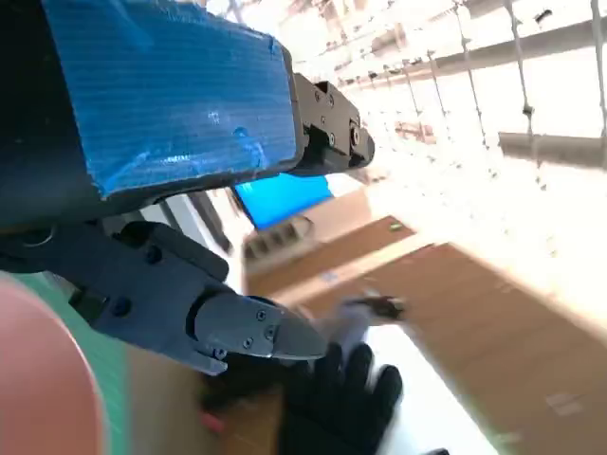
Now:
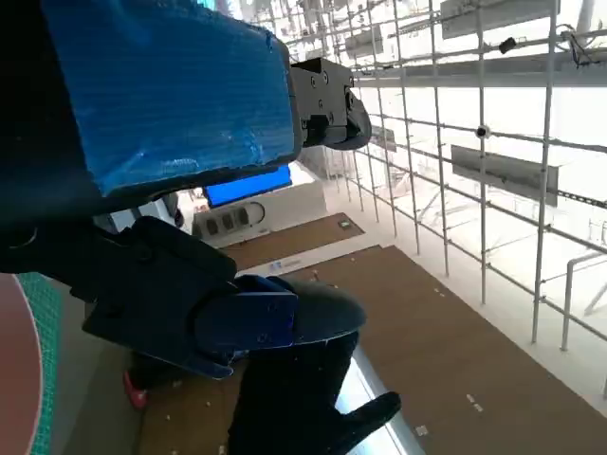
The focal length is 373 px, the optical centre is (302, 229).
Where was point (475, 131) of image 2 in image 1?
[521, 111]
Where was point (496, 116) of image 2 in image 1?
[542, 93]
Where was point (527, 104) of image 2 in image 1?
[576, 76]
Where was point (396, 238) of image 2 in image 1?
[450, 234]
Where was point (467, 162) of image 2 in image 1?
[516, 145]
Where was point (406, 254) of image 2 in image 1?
[462, 250]
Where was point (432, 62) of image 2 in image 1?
[462, 49]
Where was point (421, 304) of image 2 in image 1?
[485, 301]
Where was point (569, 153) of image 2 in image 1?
out of view
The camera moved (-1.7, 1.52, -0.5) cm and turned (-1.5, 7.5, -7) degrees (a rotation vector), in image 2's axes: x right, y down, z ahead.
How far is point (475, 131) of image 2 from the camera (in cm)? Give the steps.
Match in image 1: (521, 111)
Lens distortion: small
Corrected for the turn = (521, 111) rotated by (1.5, -7.5, 7) degrees = (473, 132)
Shift in x = 473 - 475 = -2 px, too small to triangulate
Depth by eye ≈ 292.6 cm
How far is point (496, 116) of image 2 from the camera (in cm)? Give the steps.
Match in image 1: (542, 93)
Lens distortion: small
Corrected for the turn = (542, 93) rotated by (1.5, -7.5, 7) degrees = (494, 118)
Shift in x = 494 - 496 = -2 px, too small to triangulate
Depth by eye ≈ 273.2 cm
